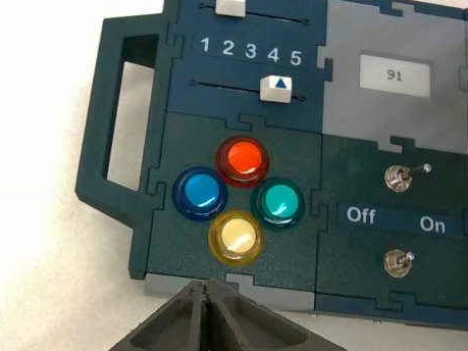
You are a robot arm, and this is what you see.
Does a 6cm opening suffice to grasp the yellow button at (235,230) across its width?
yes
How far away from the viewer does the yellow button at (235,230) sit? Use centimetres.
From where the picture was taken, the yellow button at (235,230) is about 25.2cm away.
